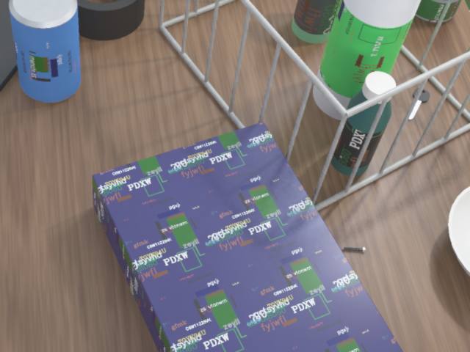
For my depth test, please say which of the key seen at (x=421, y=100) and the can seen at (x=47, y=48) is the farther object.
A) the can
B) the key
B)
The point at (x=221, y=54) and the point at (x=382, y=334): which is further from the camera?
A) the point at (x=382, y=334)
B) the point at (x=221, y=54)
B)
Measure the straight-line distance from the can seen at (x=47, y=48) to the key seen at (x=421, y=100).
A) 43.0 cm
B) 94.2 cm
A)
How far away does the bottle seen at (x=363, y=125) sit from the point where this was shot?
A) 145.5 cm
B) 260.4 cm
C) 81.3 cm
C)
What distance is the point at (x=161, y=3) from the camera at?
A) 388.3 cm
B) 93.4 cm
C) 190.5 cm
B)
